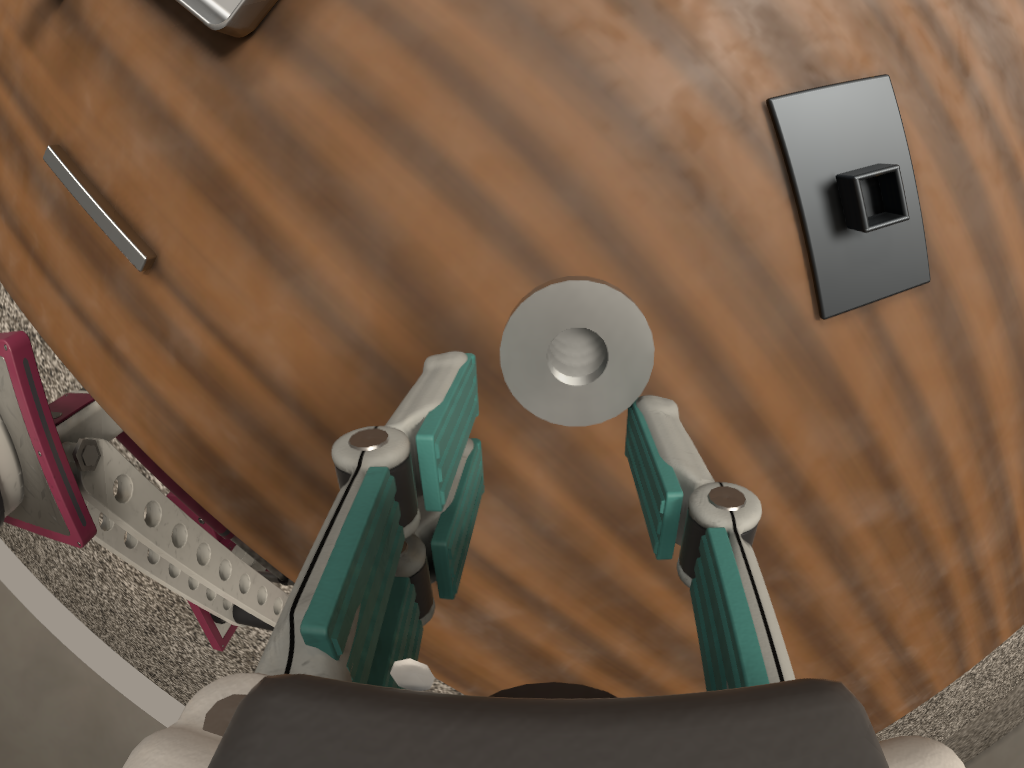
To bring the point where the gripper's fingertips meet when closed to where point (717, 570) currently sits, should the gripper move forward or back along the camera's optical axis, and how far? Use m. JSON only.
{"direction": "back", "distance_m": 0.053}

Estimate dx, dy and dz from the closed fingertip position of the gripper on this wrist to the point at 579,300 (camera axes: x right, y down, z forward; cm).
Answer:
(0.6, -3.9, -0.4)

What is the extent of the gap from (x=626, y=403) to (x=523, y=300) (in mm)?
39

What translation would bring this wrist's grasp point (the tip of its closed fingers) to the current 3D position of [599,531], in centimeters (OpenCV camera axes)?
(4.4, 7.3, 18.3)

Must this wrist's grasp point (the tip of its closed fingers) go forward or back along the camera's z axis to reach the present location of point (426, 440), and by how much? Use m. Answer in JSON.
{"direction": "back", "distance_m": 0.034}

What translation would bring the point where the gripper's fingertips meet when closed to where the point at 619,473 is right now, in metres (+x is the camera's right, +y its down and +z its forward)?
(0.052, 0.033, 0.165)

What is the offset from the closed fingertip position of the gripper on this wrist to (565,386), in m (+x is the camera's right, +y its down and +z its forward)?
(0.004, -0.018, 0.005)

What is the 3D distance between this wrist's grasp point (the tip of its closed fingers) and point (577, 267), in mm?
145

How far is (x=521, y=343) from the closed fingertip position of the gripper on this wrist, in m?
0.030

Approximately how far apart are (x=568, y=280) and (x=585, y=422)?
39 mm

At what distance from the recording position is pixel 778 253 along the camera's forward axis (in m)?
0.240

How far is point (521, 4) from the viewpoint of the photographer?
0.667ft

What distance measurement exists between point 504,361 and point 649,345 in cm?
3.8

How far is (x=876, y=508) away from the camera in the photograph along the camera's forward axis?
0.968 feet

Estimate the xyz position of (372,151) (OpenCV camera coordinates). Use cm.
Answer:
(-6.9, -11.6, 23.7)

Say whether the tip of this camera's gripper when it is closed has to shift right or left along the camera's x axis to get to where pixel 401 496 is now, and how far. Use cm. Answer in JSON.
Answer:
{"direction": "left", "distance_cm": 3.1}

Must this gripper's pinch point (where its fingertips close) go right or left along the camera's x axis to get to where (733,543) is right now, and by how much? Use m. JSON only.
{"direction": "right", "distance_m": 0.028}

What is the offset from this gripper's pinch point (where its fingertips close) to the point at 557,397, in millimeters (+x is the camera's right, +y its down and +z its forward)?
(2, -15, 7)

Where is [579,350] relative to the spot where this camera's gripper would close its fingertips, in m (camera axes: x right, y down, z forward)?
(0.008, -0.028, 0.008)

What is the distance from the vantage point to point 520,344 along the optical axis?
0.133 meters
